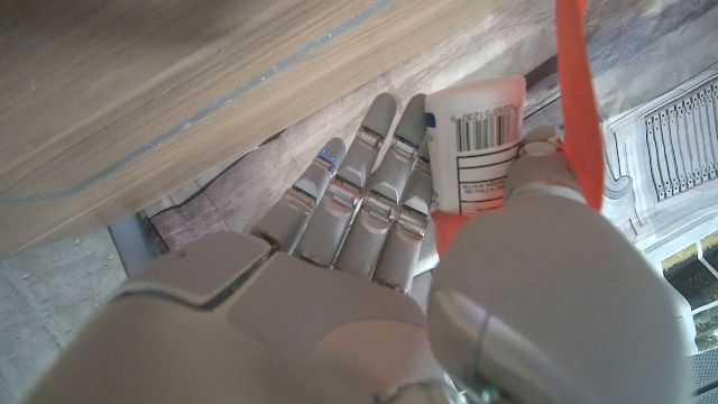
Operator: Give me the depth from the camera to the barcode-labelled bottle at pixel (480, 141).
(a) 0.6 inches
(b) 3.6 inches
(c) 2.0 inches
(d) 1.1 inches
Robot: (b)
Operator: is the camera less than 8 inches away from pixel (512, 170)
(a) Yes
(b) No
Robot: (a)
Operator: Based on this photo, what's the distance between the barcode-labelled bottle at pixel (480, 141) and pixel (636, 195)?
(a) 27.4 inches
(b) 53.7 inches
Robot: (a)
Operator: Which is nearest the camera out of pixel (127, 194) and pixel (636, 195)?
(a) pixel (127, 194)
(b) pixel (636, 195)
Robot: (a)
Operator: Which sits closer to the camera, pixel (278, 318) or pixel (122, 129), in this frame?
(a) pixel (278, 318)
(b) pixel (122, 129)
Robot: (a)
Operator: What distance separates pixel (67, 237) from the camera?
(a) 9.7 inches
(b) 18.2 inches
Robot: (b)
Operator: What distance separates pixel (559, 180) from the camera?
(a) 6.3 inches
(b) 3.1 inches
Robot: (b)
